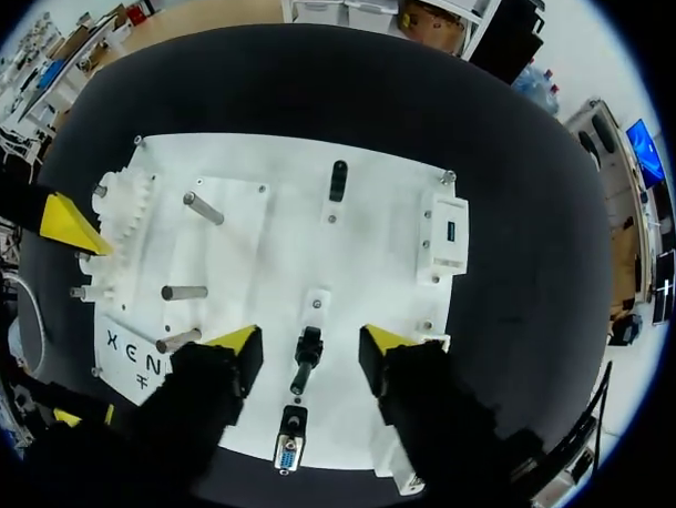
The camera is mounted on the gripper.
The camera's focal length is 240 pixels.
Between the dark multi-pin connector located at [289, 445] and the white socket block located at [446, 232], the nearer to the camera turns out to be the dark multi-pin connector.
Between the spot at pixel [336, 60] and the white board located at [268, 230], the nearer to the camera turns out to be the white board located at [268, 230].
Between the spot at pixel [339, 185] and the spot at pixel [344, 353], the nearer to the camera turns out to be the spot at pixel [339, 185].
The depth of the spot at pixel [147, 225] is 0.139 metres.
